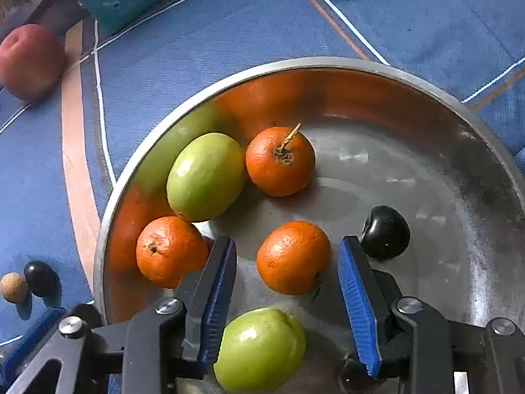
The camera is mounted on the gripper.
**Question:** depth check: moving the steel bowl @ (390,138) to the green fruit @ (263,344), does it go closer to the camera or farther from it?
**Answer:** closer

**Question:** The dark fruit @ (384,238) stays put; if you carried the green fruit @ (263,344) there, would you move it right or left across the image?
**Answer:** right

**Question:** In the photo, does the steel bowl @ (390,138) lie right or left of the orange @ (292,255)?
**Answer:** right

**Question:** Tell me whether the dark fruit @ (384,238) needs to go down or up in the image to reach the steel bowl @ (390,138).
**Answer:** up

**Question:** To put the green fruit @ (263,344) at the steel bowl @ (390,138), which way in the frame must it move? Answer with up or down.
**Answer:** up

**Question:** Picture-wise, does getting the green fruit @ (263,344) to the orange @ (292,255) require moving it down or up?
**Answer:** up

